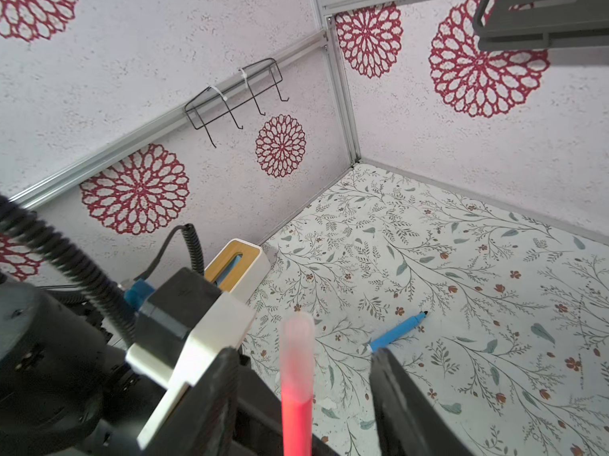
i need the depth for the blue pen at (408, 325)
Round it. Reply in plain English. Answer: It's about 47 centimetres away.
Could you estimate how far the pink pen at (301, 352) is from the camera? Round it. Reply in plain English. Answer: Roughly 11 centimetres from the viewpoint.
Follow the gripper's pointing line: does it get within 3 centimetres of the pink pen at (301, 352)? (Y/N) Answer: Y
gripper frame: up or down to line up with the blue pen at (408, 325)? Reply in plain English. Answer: It's down in the gripper's frame.
